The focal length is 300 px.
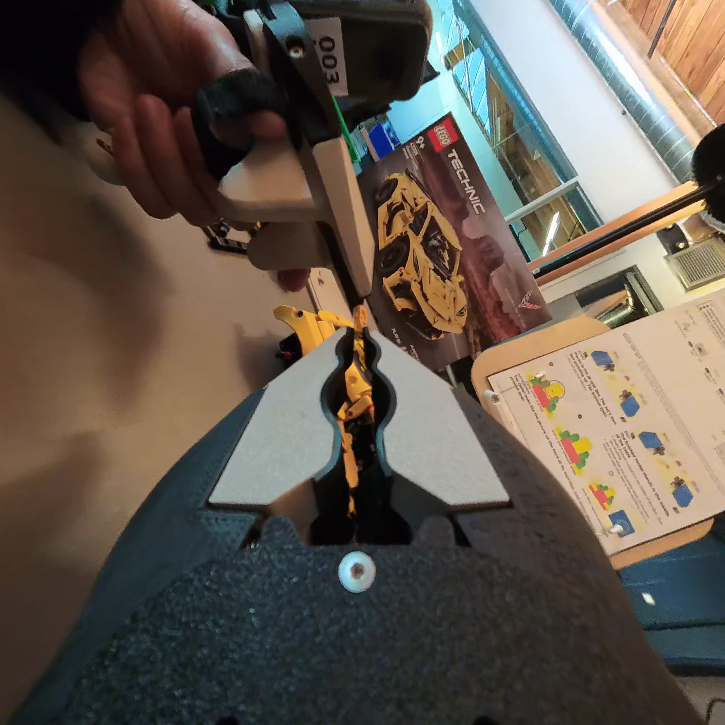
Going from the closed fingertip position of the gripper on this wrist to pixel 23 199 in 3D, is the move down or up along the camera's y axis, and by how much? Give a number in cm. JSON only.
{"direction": "up", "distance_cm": 6.4}

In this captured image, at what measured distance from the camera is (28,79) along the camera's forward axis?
0.586 ft

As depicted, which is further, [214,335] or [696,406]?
[696,406]

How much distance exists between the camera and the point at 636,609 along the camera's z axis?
3.153 m

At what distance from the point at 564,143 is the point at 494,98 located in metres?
1.277

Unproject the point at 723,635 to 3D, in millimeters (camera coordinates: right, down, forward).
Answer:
(3222, 2436, 2716)

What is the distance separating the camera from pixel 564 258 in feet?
4.644

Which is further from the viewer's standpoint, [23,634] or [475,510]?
[23,634]

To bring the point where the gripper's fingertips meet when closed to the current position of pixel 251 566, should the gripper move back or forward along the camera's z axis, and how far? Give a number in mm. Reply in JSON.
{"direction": "back", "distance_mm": 102}

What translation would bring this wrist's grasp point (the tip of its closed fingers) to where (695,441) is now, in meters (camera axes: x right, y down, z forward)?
(0.485, 0.130, 0.290)

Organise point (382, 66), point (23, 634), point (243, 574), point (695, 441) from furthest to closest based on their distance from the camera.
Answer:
point (695, 441) > point (382, 66) > point (23, 634) > point (243, 574)

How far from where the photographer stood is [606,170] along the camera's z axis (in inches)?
126.77

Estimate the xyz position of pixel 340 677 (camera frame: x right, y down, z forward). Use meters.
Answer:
(-0.003, 0.041, 0.039)

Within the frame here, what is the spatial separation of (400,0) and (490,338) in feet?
1.406

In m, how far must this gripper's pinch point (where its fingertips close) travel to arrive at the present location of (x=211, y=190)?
0.109

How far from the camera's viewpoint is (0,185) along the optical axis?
0.467 ft

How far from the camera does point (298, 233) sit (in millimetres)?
172

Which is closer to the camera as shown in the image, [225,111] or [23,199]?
[225,111]

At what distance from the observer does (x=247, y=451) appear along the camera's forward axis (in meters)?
0.075

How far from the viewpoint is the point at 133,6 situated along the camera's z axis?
145 mm

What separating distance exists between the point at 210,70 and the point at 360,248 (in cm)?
11.2

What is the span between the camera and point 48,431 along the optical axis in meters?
0.121

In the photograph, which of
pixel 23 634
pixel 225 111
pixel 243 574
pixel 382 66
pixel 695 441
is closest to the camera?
pixel 243 574

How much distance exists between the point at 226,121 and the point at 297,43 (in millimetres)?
43

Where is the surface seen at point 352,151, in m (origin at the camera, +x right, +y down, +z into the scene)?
(-0.017, -0.351, 0.506)

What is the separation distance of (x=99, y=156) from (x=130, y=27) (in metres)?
0.062

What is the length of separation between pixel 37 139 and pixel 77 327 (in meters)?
0.116
